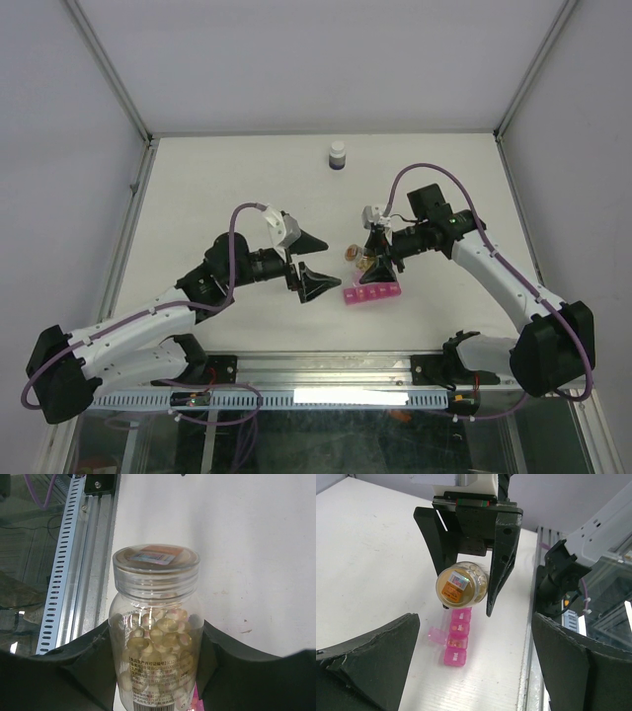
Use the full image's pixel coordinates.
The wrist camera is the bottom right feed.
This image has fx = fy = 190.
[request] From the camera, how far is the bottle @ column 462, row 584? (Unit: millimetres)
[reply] 176 millimetres
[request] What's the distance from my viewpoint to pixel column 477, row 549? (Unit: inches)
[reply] 9.6 inches
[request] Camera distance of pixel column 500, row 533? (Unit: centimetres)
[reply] 17.4 centimetres
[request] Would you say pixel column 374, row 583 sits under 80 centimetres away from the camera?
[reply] yes
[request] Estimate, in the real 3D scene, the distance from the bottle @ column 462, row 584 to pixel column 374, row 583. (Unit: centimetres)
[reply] 34.1 centimetres
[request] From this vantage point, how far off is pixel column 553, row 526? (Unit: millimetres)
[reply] 684 millimetres
